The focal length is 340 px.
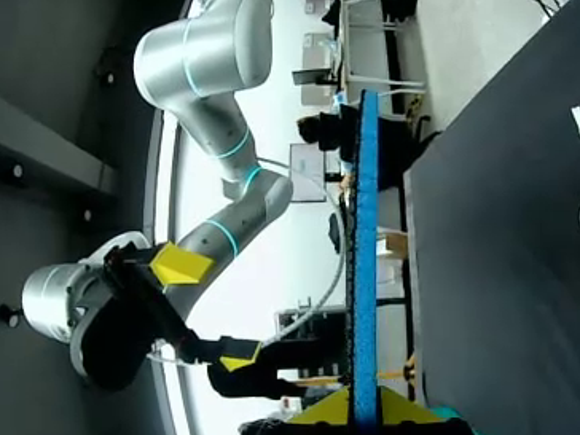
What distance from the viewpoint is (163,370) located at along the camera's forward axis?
2779 millimetres

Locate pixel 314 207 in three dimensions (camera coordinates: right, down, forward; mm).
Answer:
(241, -94, 3321)

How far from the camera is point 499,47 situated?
1.50 m

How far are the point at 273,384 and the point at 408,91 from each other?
9.069ft

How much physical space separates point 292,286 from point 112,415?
2.38 meters

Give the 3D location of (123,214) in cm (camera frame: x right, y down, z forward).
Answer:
(-165.7, -7.7, 304.3)

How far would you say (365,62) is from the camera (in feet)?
11.94

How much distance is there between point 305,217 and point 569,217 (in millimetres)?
3010

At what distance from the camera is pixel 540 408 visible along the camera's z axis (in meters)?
0.32

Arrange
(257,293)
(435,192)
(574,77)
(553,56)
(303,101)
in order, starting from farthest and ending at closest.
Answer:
1. (303,101)
2. (257,293)
3. (435,192)
4. (553,56)
5. (574,77)

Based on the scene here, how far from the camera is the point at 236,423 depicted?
10.065 feet

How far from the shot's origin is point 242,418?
3.07 meters

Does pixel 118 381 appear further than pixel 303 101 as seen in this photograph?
No

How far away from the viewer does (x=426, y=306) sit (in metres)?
0.85

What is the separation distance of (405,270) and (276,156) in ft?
5.77

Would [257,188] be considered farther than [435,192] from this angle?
No

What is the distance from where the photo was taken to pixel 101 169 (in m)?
2.74
